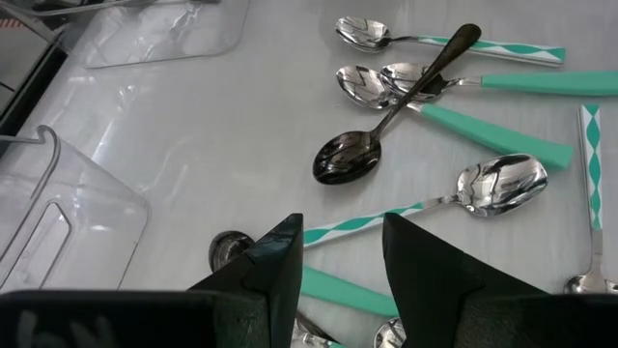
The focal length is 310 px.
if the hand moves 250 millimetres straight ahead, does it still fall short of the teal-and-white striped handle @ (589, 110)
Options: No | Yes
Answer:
No
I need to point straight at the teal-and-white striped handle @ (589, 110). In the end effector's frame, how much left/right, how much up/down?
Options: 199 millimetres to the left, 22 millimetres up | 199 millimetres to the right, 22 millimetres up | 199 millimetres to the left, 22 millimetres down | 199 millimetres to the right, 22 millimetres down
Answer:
199 millimetres to the right, 22 millimetres up
